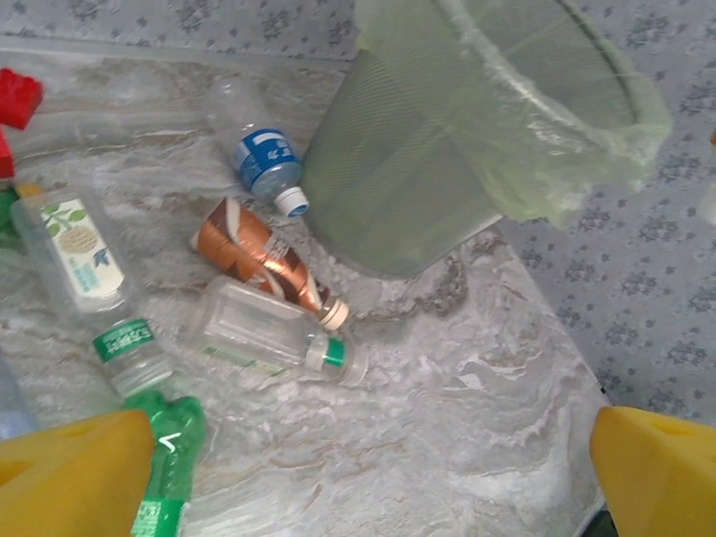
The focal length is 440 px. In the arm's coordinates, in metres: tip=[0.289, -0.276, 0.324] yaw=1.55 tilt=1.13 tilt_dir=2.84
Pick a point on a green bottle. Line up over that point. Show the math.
Green bottle: at (169, 476)
Where the gripper would land: (171, 520)
Offset right in the picture ≈ -0.007 m
Offset up in the picture ≈ 0.025 m
Picture right, in the arm's axes = (cos(yaw), sin(yaw)) = (cos(1.55), sin(1.55)) = (0.021, 1.000)
Picture up, in the arm's axes = (-sin(yaw), cos(yaw)) = (-1.000, 0.021)
Move = offset right × picture right + offset up × picture up = -0.007 × (0.021, 1.000) + 0.025 × (-1.000, 0.021) = (-0.025, -0.006) m
Target = tip + move = (0.289, -0.276) + (-0.025, -0.006) = (0.264, -0.282) m
Distance to move = √((-0.025)² + (-0.006)²) = 0.026 m
Lined up already (within 0.02 m)? 0.026 ≥ 0.02, so no
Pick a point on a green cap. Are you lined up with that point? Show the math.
Green cap: at (335, 352)
Where the gripper would land: (171, 520)
Offset right in the picture ≈ 0.112 m
Offset up in the picture ≈ 0.141 m
Picture right, in the arm's axes = (cos(yaw), sin(yaw)) = (cos(1.55), sin(1.55)) = (0.021, 1.000)
Picture up, in the arm's axes = (-sin(yaw), cos(yaw)) = (-1.000, 0.021)
Move = offset right × picture right + offset up × picture up = 0.112 × (0.021, 1.000) + 0.141 × (-1.000, 0.021) = (-0.139, 0.115) m
Target = tip + move = (0.289, -0.276) + (-0.139, 0.115) = (0.150, -0.161) m
Distance to move = √((-0.139)² + 0.115²) = 0.180 m
Lined up (within 0.02 m)? 0.180 ≥ 0.02, so no
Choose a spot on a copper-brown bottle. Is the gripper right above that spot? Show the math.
Copper-brown bottle: at (251, 248)
Where the gripper would land: (171, 520)
Offset right in the picture ≈ 0.018 m
Offset up in the picture ≈ 0.214 m
Picture right, in the arm's axes = (cos(yaw), sin(yaw)) = (cos(1.55), sin(1.55)) = (0.021, 1.000)
Picture up, in the arm's axes = (-sin(yaw), cos(yaw)) = (-1.000, 0.021)
Move = offset right × picture right + offset up × picture up = 0.018 × (0.021, 1.000) + 0.214 × (-1.000, 0.021) = (-0.214, 0.022) m
Target = tip + move = (0.289, -0.276) + (-0.214, 0.022) = (0.075, -0.254) m
Distance to move = √((-0.214)² + 0.022²) = 0.215 m
Lined up (within 0.02 m)? 0.215 ≥ 0.02, so no
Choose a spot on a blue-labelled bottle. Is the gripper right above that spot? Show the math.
Blue-labelled bottle: at (266, 162)
Where the gripper would land: (171, 520)
Offset right in the picture ≈ 0.015 m
Offset up in the picture ≈ 0.321 m
Picture right, in the arm's axes = (cos(yaw), sin(yaw)) = (cos(1.55), sin(1.55)) = (0.021, 1.000)
Picture up, in the arm's axes = (-sin(yaw), cos(yaw)) = (-1.000, 0.021)
Move = offset right × picture right + offset up × picture up = 0.015 × (0.021, 1.000) + 0.321 × (-1.000, 0.021) = (-0.321, 0.022) m
Target = tip + move = (0.289, -0.276) + (-0.321, 0.022) = (-0.032, -0.254) m
Distance to move = √((-0.321)² + 0.022²) = 0.322 m
Lined up (within 0.02 m)? 0.322 ≥ 0.02, so no
